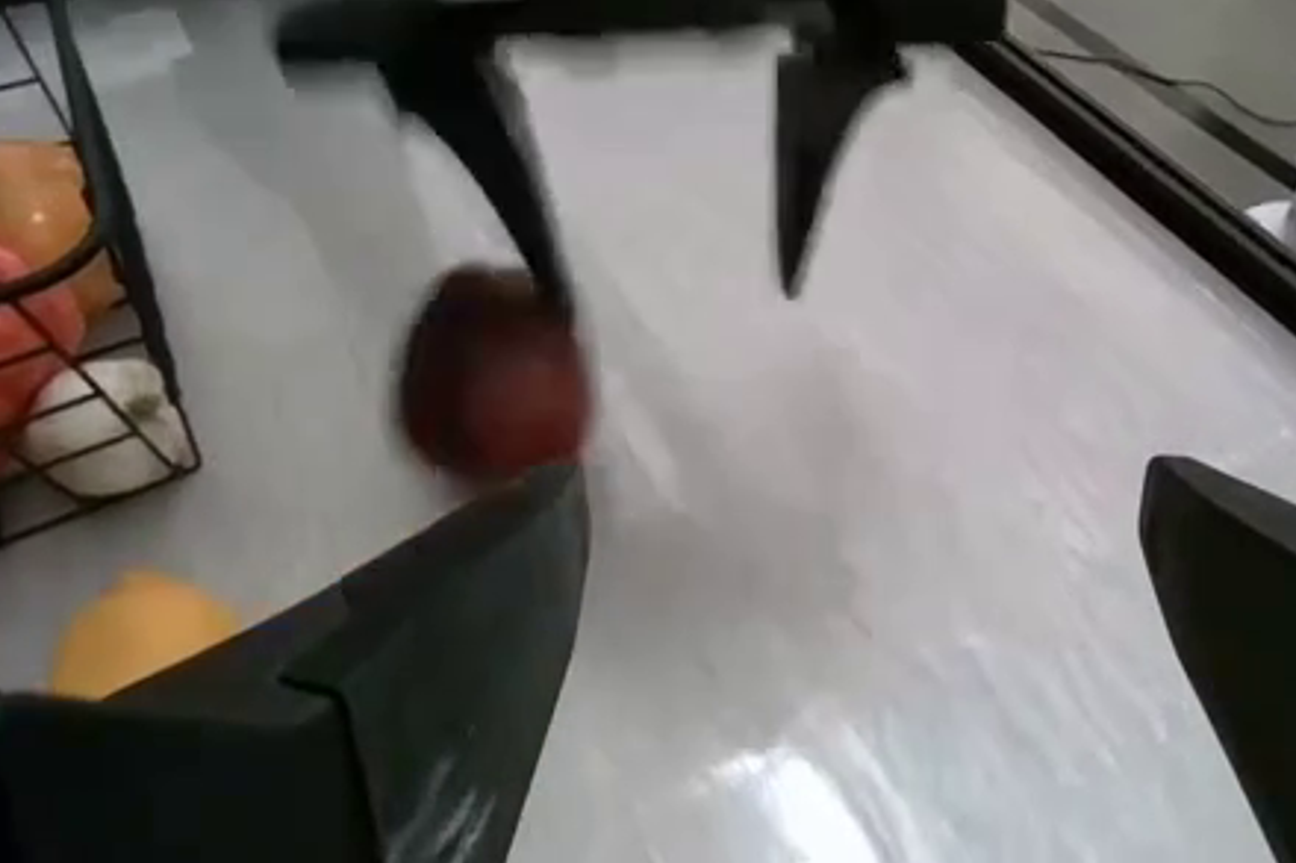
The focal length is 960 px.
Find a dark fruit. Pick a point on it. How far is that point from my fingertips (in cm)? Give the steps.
Where the fingertips would meet: pixel (872, 508), depth ≈ 10.9 cm
Dark fruit: pixel (493, 381), depth ≈ 30.3 cm
Forward = object depth − fingertip depth = 30.3 − 10.9 = 19.4 cm
Right of the fingertips ≈ -10.1 cm
Down from the fingertips ≈ -0.7 cm
Distance = √(forward² + right² + down²) = √(19.4² + (-10.1)² + (-0.7)²) = 21.9 cm
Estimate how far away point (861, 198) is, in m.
0.483
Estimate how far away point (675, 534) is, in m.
0.351
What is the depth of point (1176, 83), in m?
2.213
